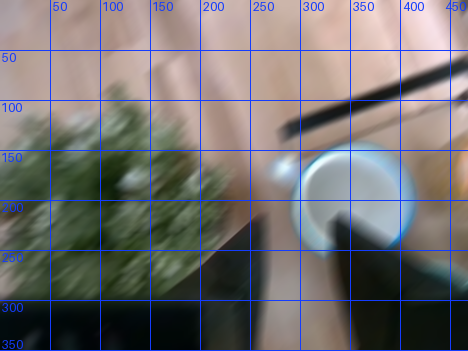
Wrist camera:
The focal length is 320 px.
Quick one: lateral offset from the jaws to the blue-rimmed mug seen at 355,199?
right by 6 cm
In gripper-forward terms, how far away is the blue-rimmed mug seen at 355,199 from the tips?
13 cm
